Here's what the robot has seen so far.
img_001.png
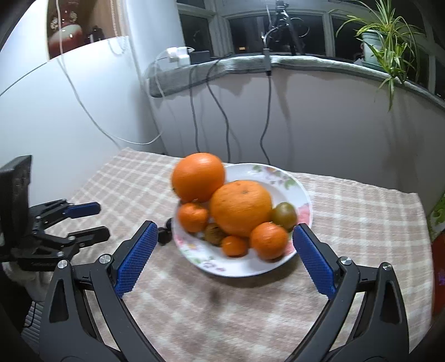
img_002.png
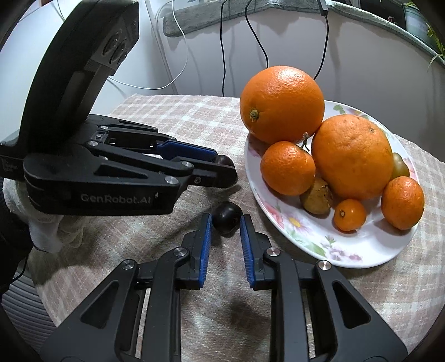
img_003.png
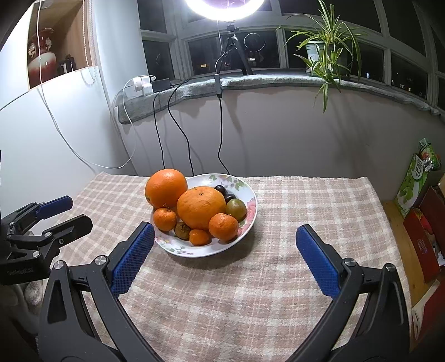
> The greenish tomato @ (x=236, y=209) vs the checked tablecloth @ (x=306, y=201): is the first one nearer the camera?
yes
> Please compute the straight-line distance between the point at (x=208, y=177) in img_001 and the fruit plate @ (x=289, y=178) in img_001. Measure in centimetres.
about 11.8 centimetres
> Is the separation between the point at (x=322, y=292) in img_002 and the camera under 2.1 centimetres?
no
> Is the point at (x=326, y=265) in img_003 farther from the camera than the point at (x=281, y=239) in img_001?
no
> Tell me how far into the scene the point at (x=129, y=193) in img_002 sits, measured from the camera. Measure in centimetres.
about 6.5 centimetres
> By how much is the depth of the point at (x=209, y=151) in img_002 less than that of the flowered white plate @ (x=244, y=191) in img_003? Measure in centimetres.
13.3 centimetres
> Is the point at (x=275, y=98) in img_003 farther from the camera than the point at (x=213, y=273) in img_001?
yes
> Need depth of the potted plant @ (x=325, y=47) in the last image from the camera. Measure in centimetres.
about 25.7 centimetres
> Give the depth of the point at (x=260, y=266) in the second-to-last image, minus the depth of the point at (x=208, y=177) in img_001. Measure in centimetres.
-13.3 centimetres
